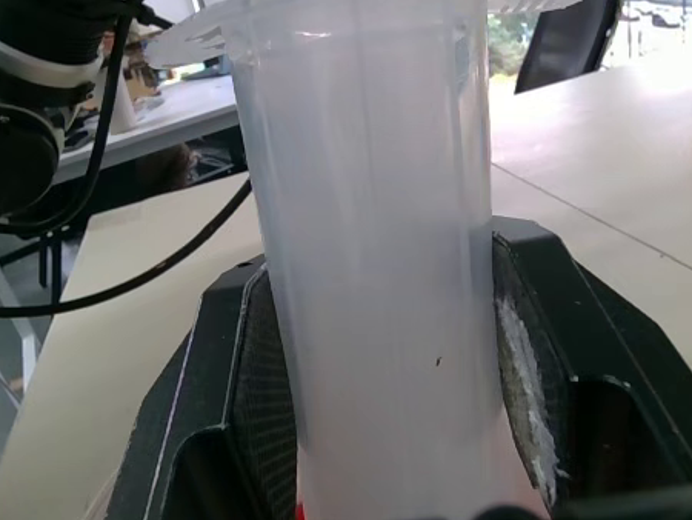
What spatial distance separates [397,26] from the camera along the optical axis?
7.2 centimetres

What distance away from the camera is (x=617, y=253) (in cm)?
37.0

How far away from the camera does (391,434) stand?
85 millimetres

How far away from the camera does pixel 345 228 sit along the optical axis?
77mm

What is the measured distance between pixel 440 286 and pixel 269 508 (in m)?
0.034

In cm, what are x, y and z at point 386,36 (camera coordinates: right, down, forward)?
(0.5, -2.7, 7.2)

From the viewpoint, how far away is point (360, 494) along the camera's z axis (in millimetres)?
88

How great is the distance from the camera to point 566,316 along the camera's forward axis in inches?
2.65

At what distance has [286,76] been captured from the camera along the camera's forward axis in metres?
0.074

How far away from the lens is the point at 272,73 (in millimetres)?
74

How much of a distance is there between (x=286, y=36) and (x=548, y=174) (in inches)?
18.01

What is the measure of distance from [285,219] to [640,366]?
0.044 m

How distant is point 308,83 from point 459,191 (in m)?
0.024

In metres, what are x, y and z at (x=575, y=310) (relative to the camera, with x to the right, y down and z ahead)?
(0.025, 0.005, 0.068)

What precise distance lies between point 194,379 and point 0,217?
265 millimetres

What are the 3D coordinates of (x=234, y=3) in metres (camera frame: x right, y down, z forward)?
(-0.013, -0.031, 0.070)

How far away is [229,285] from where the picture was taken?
83 millimetres

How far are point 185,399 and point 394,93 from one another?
0.043 meters
